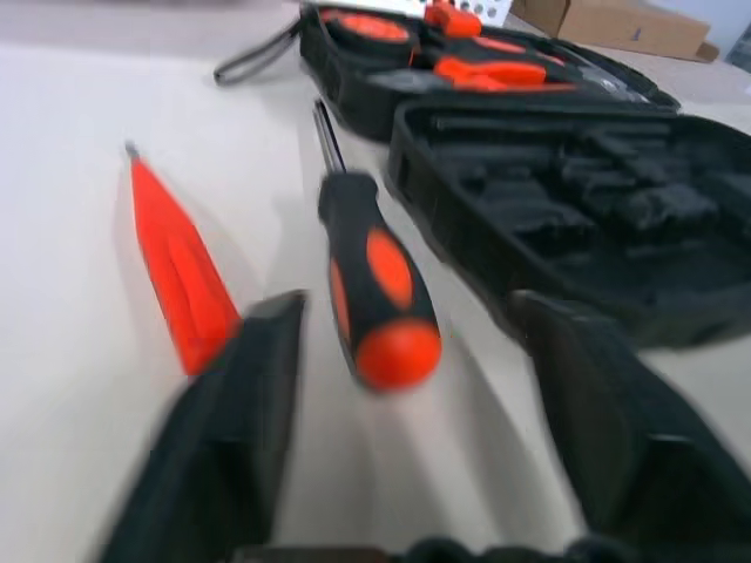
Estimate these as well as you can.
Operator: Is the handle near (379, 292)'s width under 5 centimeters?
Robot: yes
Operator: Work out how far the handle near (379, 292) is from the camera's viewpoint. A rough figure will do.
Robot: ~12 centimeters
